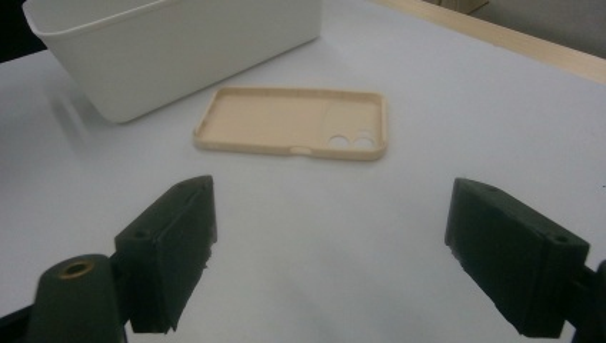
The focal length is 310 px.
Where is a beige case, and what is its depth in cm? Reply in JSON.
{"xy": [319, 123], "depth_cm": 28.0}
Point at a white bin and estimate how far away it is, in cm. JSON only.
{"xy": [143, 50], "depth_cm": 26.5}
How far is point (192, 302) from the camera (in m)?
0.187
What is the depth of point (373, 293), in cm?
18.4
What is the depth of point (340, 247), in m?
0.204
